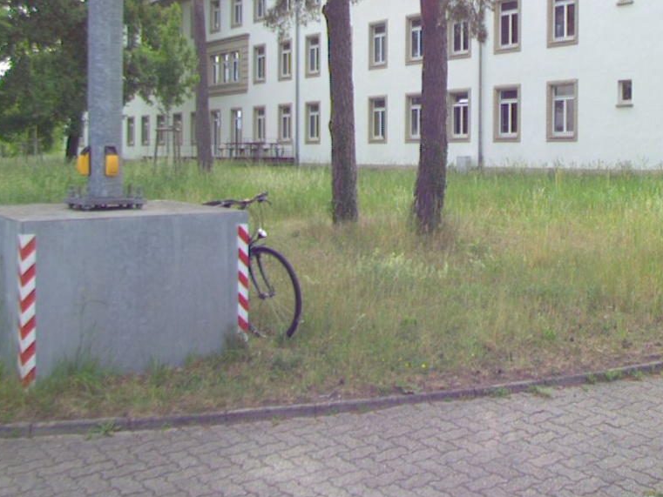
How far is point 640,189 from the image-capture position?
1881 centimetres

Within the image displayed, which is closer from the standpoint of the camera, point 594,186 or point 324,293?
point 324,293

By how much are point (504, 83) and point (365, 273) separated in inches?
1084

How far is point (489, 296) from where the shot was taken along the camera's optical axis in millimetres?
7469

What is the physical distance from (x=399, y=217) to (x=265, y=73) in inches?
1555

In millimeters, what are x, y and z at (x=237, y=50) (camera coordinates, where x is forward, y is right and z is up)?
(52751, -5642, 11687)

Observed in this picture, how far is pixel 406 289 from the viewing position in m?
7.75

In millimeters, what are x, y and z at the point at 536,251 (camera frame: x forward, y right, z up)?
(9394, 2268, -36)

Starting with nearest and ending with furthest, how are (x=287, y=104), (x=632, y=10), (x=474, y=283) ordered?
(x=474, y=283), (x=632, y=10), (x=287, y=104)

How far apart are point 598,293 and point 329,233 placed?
5.73m

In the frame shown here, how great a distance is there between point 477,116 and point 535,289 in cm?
2868

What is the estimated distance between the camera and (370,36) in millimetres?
41552

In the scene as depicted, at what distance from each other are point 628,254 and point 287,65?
1612 inches

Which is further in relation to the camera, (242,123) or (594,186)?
(242,123)

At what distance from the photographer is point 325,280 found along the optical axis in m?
7.28

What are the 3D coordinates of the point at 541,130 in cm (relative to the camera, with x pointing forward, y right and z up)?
(3262, 817, 439)

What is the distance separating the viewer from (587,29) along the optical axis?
30.4m

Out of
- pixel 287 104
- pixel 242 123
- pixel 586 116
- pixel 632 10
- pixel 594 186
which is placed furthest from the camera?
pixel 242 123

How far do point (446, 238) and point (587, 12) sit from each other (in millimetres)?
21633

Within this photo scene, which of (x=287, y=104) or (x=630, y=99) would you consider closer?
(x=630, y=99)

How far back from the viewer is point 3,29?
10195mm

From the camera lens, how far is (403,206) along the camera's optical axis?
40.3 ft

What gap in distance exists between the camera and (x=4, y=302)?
536cm
